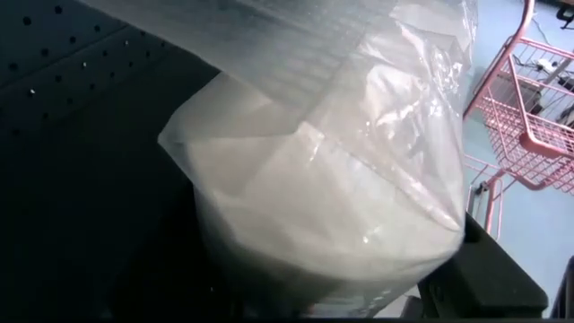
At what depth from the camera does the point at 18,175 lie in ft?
0.770

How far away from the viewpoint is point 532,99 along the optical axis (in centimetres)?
200.3

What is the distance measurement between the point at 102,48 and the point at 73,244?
0.183m

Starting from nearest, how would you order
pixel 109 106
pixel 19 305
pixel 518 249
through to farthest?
pixel 19 305 → pixel 109 106 → pixel 518 249

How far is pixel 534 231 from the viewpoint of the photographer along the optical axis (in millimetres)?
1464

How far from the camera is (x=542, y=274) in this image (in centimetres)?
131.1

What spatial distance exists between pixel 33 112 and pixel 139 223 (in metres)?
0.136

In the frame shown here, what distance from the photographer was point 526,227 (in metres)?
1.466

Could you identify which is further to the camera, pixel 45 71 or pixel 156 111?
pixel 156 111

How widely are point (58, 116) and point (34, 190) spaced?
77 mm

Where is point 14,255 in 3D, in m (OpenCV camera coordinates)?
(-0.185, 0.059, 0.202)

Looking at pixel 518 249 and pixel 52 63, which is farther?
pixel 518 249

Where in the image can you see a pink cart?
(538, 117)

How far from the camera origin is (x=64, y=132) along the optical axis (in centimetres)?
26.6

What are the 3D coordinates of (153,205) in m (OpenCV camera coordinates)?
(-0.109, 0.030, 0.245)

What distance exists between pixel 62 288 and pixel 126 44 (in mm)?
233

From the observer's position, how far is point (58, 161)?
0.249m

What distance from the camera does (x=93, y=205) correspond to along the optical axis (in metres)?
0.235
